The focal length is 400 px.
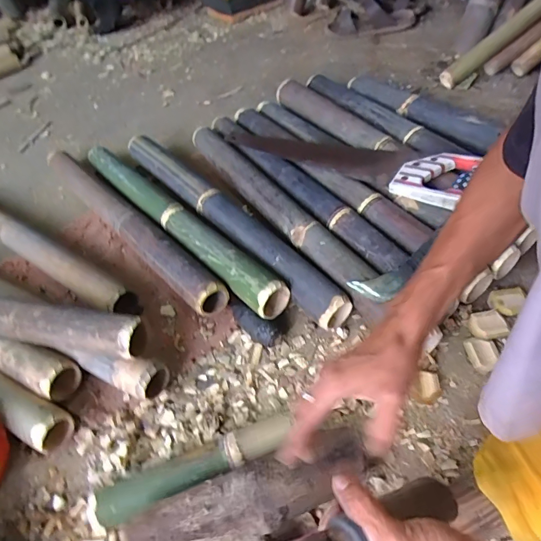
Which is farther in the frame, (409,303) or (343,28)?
(343,28)

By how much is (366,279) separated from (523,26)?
28.02 inches

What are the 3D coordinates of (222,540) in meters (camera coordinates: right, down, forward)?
(-0.046, 0.260, 0.383)

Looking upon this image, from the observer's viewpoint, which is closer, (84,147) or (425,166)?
(425,166)

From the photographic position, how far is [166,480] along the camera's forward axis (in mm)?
450

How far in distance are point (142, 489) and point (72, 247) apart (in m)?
0.483

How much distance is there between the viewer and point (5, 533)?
1.588ft

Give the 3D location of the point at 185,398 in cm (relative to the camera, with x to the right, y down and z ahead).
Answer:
(-11.8, 17.8, 55.4)

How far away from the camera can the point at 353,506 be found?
274 mm

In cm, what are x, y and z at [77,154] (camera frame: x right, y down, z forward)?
(-50.1, -30.1, 103.3)

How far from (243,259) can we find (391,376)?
349 millimetres

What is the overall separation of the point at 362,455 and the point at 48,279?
0.623 m

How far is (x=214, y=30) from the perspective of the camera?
4.221 ft

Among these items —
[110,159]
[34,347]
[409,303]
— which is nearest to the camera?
[409,303]

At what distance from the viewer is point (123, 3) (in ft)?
4.805

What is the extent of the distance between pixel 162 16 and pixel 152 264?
3.982 ft

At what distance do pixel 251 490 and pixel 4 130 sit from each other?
128.1cm

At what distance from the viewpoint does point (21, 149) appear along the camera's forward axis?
1.089 metres

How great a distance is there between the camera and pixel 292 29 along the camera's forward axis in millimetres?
1185

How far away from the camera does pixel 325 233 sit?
62.4cm

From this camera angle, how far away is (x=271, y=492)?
401 mm

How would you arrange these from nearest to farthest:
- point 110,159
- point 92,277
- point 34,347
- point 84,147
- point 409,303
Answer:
point 409,303
point 34,347
point 92,277
point 110,159
point 84,147

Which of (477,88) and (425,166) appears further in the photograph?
(477,88)
